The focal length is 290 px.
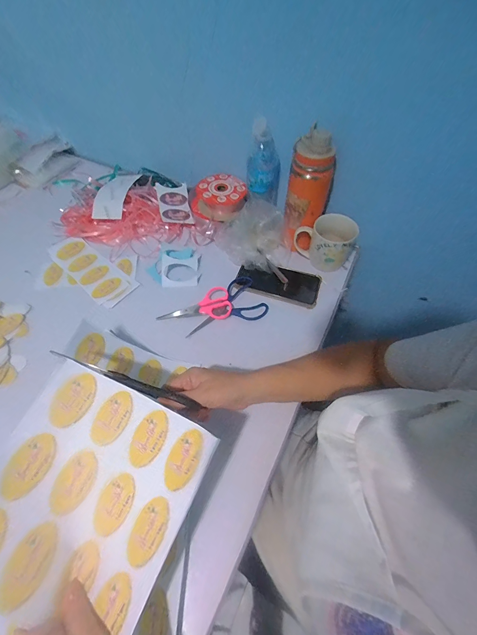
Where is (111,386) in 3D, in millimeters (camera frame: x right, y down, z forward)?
(-152, 83, 346)

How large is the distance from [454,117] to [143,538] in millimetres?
512

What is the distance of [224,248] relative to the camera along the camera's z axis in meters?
0.602

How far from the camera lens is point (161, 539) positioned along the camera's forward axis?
28.8cm

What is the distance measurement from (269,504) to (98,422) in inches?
13.64

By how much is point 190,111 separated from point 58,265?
443mm

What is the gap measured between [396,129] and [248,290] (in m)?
0.335

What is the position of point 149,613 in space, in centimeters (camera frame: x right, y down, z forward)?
(-10.4, 34.6, 33.7)

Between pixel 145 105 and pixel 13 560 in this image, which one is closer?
pixel 13 560

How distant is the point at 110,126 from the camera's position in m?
0.785

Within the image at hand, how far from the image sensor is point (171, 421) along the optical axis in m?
0.329

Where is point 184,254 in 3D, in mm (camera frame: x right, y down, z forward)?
(-115, -136, 620)

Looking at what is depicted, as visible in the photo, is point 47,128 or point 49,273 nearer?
point 49,273

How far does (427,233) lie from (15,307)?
2.571 ft

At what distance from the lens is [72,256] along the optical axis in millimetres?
640

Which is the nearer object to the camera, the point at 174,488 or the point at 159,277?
the point at 174,488

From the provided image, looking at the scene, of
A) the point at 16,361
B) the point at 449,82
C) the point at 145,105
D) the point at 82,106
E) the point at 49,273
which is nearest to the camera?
the point at 449,82

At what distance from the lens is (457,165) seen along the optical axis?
0.354 m

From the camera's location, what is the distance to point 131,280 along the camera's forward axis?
60.4 centimetres

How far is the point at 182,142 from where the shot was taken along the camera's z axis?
705mm

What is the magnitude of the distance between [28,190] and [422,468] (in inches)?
39.96

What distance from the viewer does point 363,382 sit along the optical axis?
38.9 cm

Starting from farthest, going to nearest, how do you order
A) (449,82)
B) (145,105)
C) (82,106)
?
(82,106) > (145,105) > (449,82)
